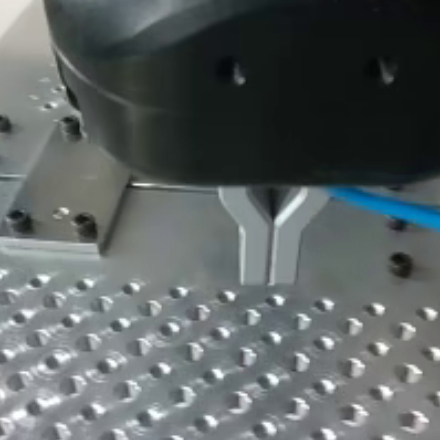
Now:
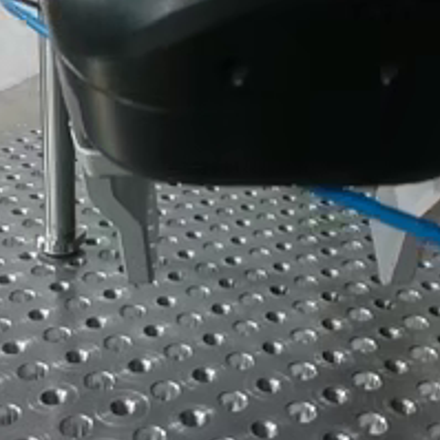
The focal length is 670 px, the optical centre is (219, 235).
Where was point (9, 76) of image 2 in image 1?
out of view
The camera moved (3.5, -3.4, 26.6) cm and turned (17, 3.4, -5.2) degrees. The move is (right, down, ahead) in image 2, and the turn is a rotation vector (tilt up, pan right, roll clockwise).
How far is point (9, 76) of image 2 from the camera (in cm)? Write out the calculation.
Same point in image 1: out of view, so can't triangulate
Depth: about 122.2 cm
